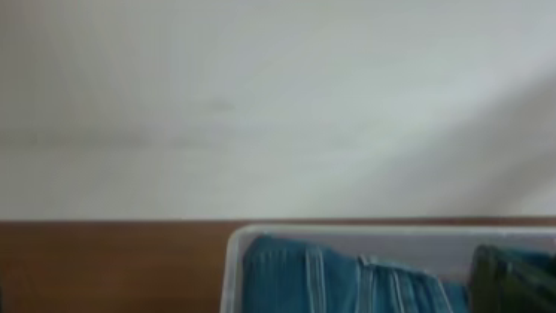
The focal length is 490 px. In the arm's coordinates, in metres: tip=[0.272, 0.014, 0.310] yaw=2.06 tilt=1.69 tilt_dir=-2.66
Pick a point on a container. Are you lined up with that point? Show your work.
Container: at (433, 249)
Where the gripper would land if lowered vertically: below the image
Offset right in the image ≈ 0.166 m
Offset up in the image ≈ 0.281 m
Image right, in the arm's axes = (cos(yaw), sin(yaw)) = (cos(2.06), sin(2.06)) = (-0.470, 0.883)
Image up, in the arm's axes = (-sin(yaw), cos(yaw)) = (-0.883, -0.470)
Move = offset right · image right + offset up · image up = 0.166 · (-0.470, 0.883) + 0.281 · (-0.883, -0.470) = (-0.326, 0.015) m
Goal = tip + move = (0.272, 0.014) + (-0.326, 0.015) = (-0.054, 0.029) m
Distance to move = √((-0.326)² + 0.015²) = 0.326 m
Lined up (within 0.02 m)? 0.326 ≥ 0.02, so no
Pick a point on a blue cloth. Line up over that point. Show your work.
Blue cloth: at (343, 312)
Where the gripper would land if lowered vertically: below the image
Offset right in the image ≈ 0.073 m
Offset up in the image ≈ 0.210 m
Image right, in the arm's axes = (cos(yaw), sin(yaw)) = (cos(2.06), sin(2.06)) = (-0.470, 0.883)
Image up, in the arm's axes = (-sin(yaw), cos(yaw)) = (-0.883, -0.470)
Move = offset right · image right + offset up · image up = 0.073 · (-0.470, 0.883) + 0.210 · (-0.883, -0.470) = (-0.220, -0.034) m
Goal = tip + move = (0.272, 0.014) + (-0.220, -0.034) = (0.052, -0.020) m
Distance to move = √((-0.220)² + (-0.034)²) = 0.223 m
Lined up to begin with (within 0.02 m)? 0.223 ≥ 0.02, so no
